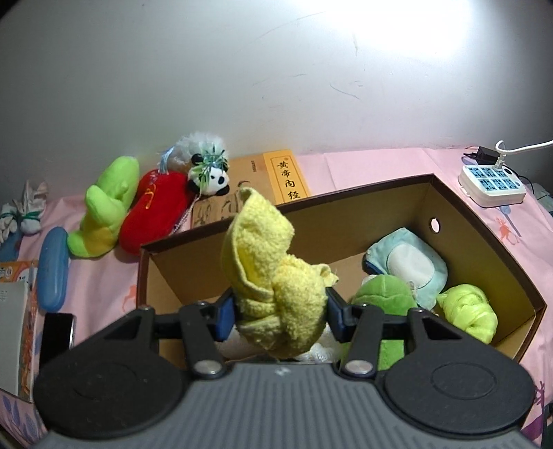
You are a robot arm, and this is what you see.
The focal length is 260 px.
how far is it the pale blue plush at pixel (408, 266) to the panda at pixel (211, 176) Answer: around 312 mm
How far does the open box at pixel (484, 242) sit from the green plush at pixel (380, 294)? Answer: around 151 mm
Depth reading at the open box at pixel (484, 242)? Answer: around 216 mm
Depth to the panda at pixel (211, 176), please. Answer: around 388 mm
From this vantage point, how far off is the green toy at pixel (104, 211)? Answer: around 301 mm
